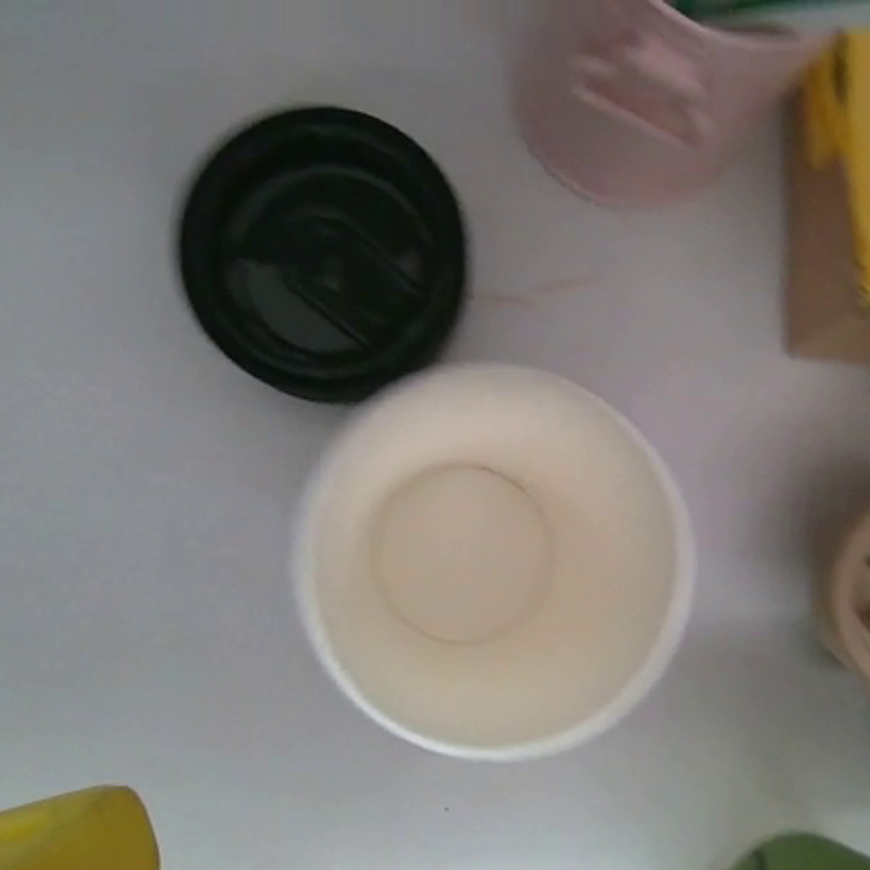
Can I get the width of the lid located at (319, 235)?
roughly 3.4 in
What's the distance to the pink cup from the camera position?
roughly 9.7 in
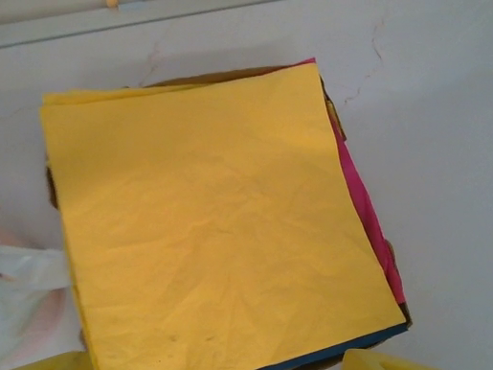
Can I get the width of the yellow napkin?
roughly 7.8 in
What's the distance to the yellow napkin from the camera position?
roughly 9.8 in
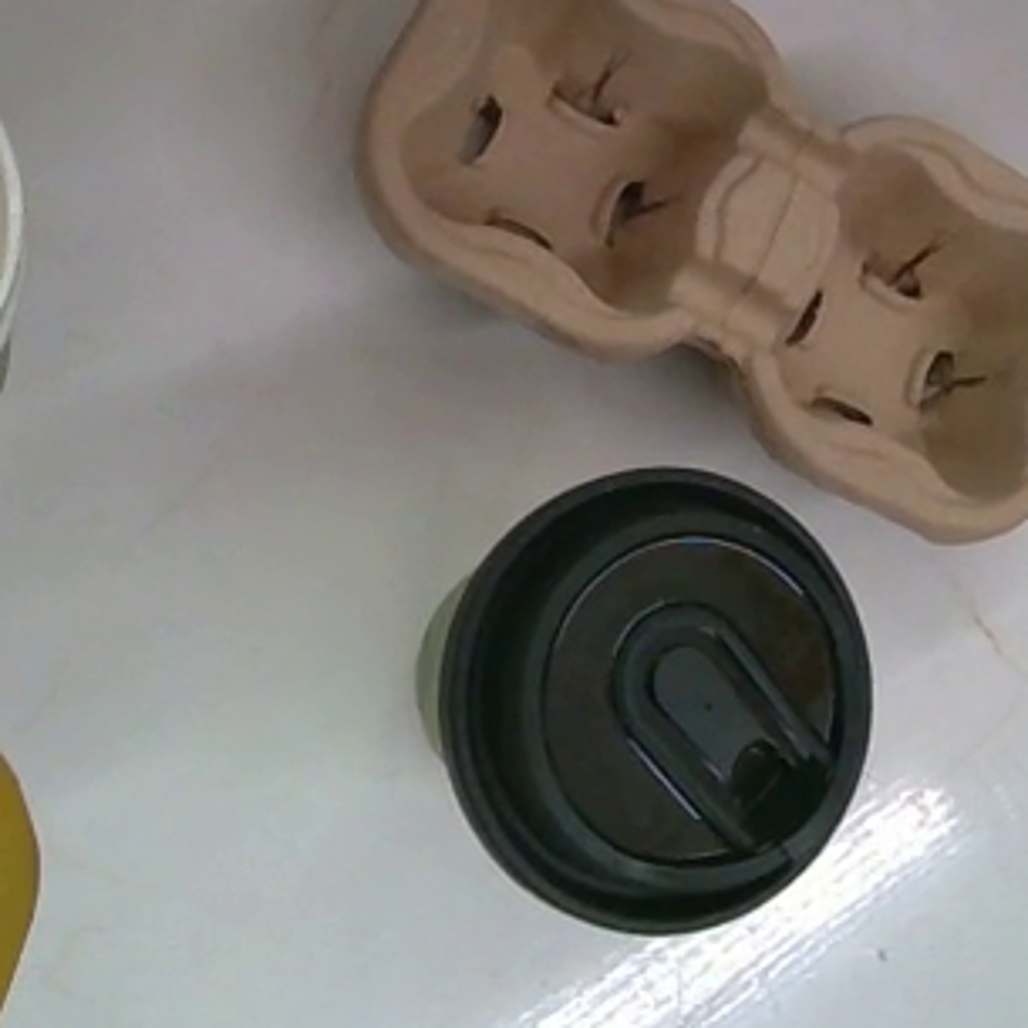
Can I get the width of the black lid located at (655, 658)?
roughly 3.3 in
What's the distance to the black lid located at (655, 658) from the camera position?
roughly 9.9 in
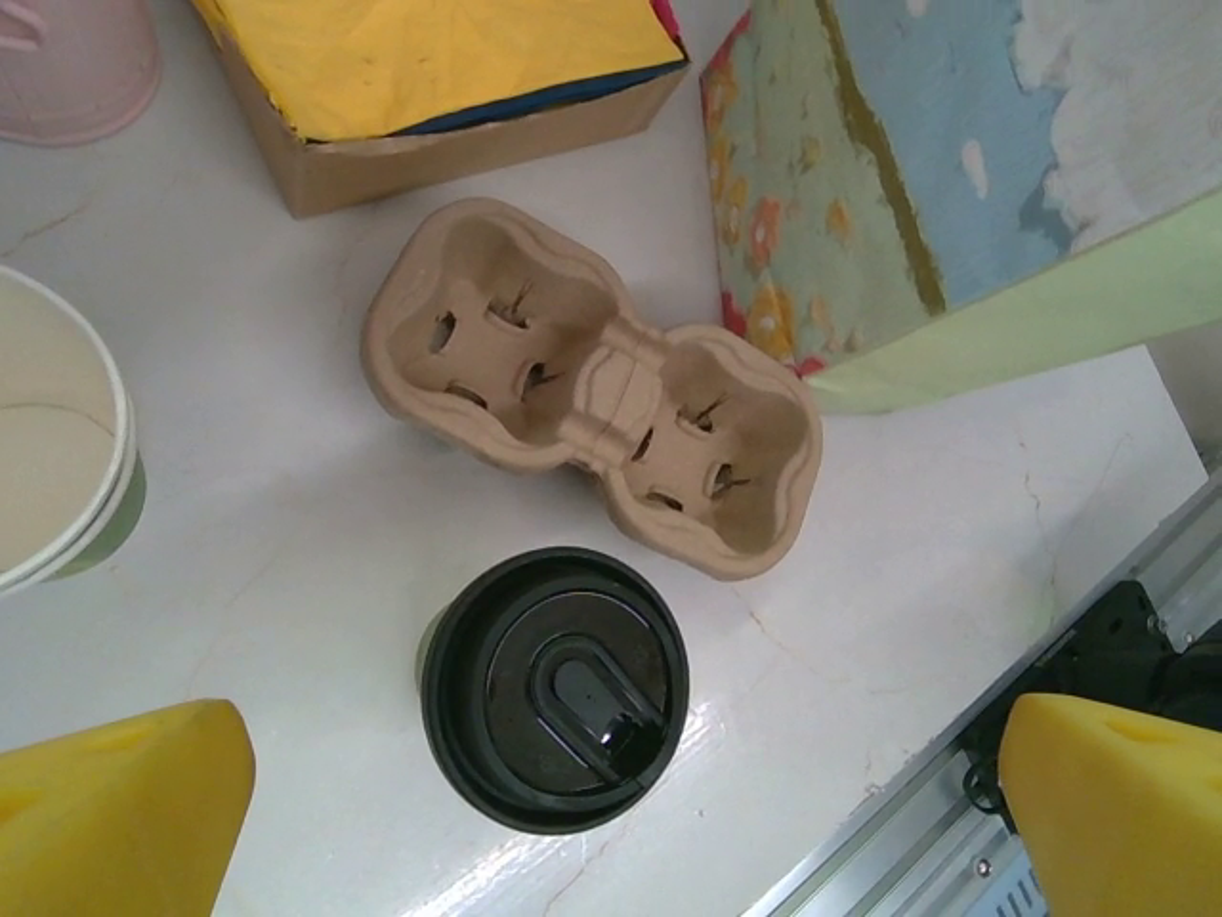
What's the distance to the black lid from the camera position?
roughly 8.9 in
